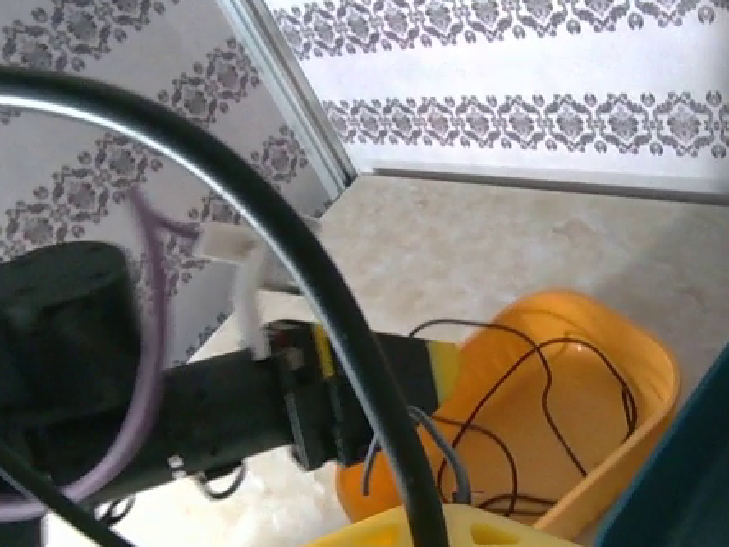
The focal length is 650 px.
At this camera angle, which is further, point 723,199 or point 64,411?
point 723,199

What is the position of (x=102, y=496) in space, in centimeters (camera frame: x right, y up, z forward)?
(-11.9, -10.2, 30.3)

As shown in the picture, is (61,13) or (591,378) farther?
(61,13)

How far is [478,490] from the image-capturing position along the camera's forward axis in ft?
1.585

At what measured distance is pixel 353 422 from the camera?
0.310 m

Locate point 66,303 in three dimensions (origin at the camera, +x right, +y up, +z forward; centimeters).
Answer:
(-11.6, -1.2, 26.3)

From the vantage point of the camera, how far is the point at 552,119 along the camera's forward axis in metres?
0.676

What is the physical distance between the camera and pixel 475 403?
0.527 meters

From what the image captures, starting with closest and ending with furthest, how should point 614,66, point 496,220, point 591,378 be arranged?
point 591,378 → point 614,66 → point 496,220

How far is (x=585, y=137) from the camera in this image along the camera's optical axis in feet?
2.174

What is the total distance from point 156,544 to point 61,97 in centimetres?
61.3

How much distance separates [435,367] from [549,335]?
23.9 centimetres

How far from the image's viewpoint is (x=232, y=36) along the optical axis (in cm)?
84.3

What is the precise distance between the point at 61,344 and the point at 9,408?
0.039 m

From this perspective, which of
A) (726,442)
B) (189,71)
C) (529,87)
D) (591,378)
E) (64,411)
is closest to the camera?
(64,411)

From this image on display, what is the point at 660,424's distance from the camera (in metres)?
0.392

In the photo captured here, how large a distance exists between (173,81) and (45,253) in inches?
21.72

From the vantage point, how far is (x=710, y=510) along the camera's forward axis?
39.4 cm

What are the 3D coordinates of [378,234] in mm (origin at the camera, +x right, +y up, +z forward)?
(19, 48, 804)

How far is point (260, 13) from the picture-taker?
0.834 meters

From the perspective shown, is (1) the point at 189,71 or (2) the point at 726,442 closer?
(2) the point at 726,442

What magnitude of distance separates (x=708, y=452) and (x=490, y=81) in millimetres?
444

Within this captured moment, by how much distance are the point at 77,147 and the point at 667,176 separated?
24.67 inches
